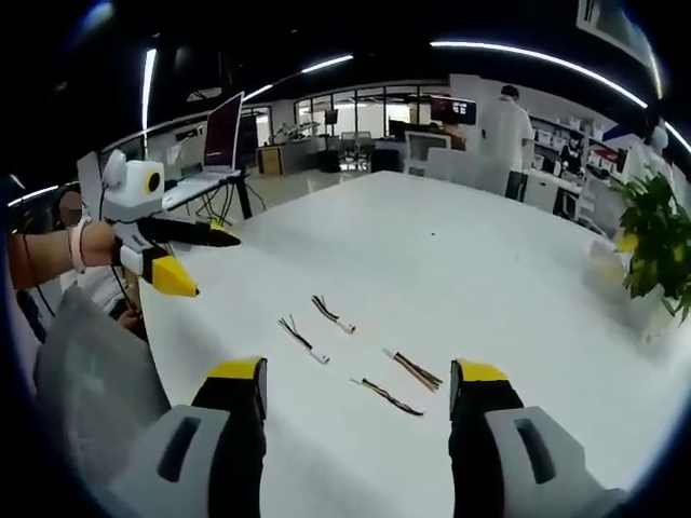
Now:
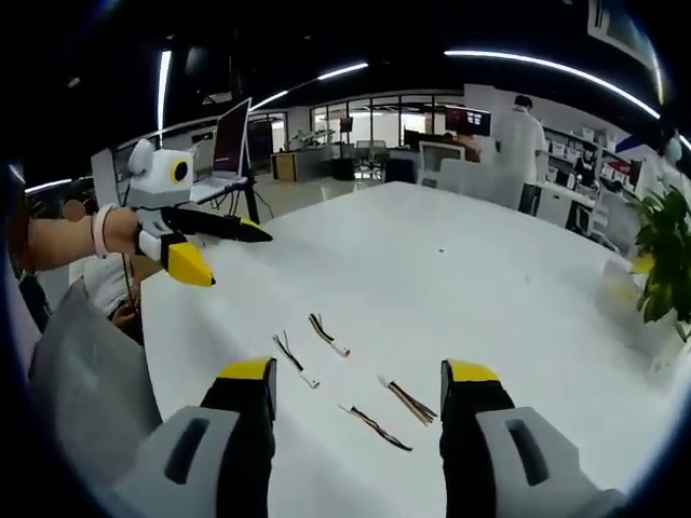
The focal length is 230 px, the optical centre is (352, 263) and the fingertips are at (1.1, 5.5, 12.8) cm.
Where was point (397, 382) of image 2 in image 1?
[402, 353]
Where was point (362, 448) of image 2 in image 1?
[373, 417]
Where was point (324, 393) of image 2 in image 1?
[334, 368]
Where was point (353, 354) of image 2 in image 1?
[358, 330]
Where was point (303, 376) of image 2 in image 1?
[313, 353]
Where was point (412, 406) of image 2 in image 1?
[419, 374]
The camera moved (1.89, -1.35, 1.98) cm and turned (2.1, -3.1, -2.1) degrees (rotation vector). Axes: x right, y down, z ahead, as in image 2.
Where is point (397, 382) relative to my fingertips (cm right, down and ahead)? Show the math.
Match in image 1: (402, 353)
Lens distortion: too large to triangulate
Depth ≈ 23.6 cm
Right of the camera ≈ 5.2 cm
Down from the camera ≈ 13.7 cm
Offset = (right, down, depth) - fingertips = (5.2, 13.7, 23.6) - (1.1, 5.5, 12.8) = (4.1, 8.2, 10.8) cm
If I closed now, would that point be between the fingertips? no
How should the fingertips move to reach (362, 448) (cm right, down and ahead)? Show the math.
Match in image 1: (373, 417)
Lens distortion: too large to triangulate
Depth ≈ 16.9 cm
Right of the camera ≈ 0.9 cm
Down from the camera ≈ 18.0 cm
Offset = (right, down, depth) - fingertips = (0.9, 18.0, 16.9) - (1.1, 5.5, 12.8) = (-0.2, 12.5, 4.1) cm
If I closed now, would that point be between the fingertips? no
